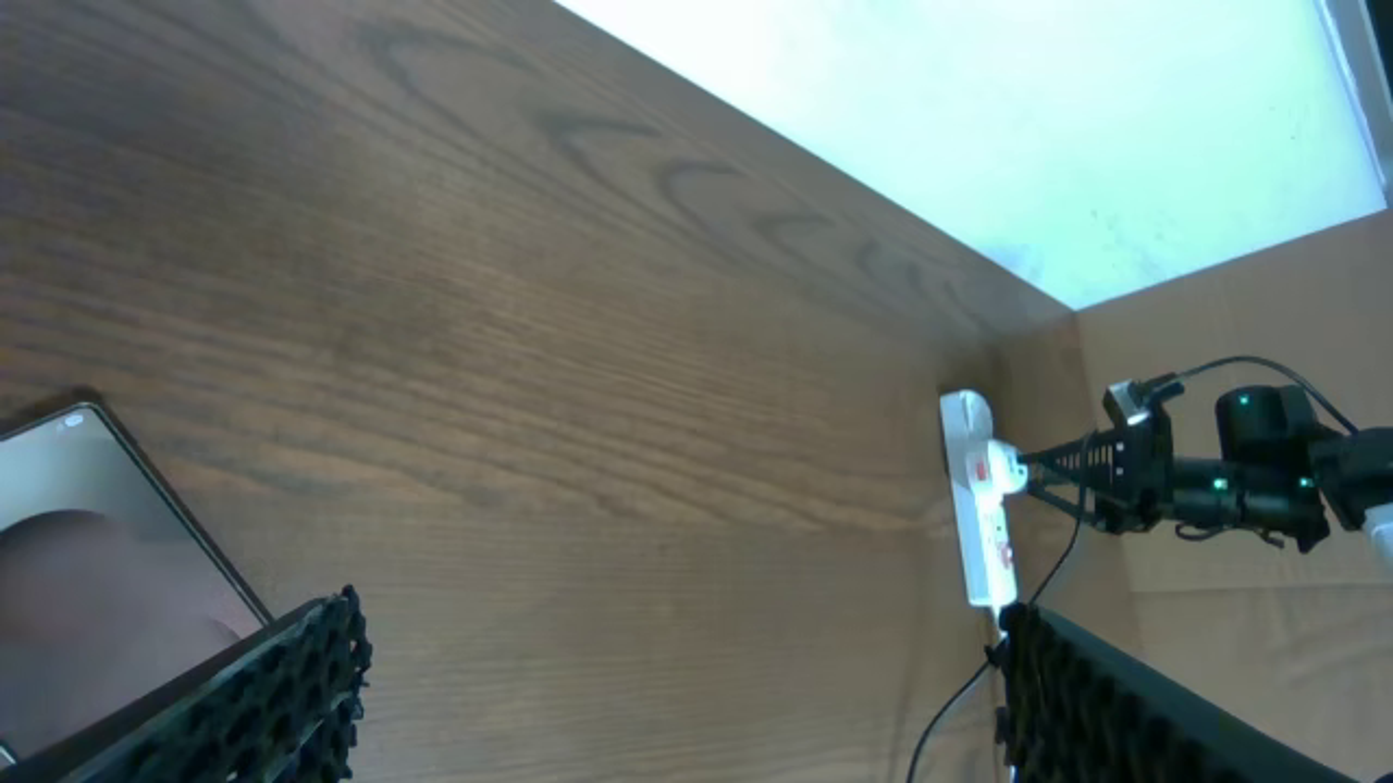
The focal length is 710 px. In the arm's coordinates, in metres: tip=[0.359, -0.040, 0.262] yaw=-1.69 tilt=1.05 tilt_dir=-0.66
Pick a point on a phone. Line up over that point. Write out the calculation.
Phone: at (127, 601)
Going straight down, the gripper lands at: (245, 658)
Offset right in the image ≈ -0.043 m
Offset up in the image ≈ 0.018 m
Image right, in the arm's axes = (cos(yaw), sin(yaw)) = (cos(-1.69), sin(-1.69)) = (-0.119, -0.993)
Image up, in the arm's axes = (-sin(yaw), cos(yaw)) = (0.993, -0.119)
Move = offset right × image right + offset up × image up = -0.043 × (-0.119, -0.993) + 0.018 × (0.993, -0.119) = (0.023, 0.041) m
Target = tip + move = (0.359, -0.040) + (0.023, 0.041) = (0.382, 0.001) m
Distance to move = √(0.023² + 0.041²) = 0.047 m
Lined up to begin with (within 0.02 m)? 0.047 ≥ 0.02, so no
